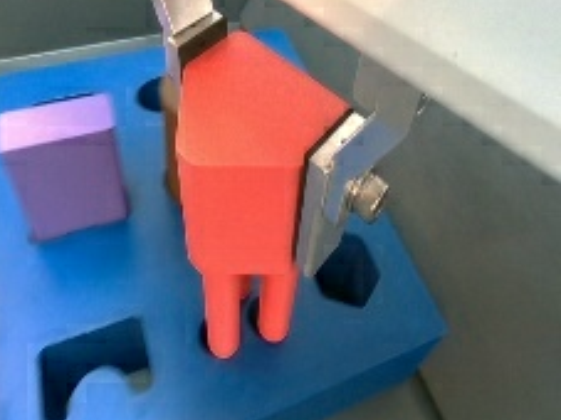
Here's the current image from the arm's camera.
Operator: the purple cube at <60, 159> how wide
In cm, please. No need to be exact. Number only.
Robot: 5
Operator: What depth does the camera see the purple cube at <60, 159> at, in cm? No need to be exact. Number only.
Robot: 18
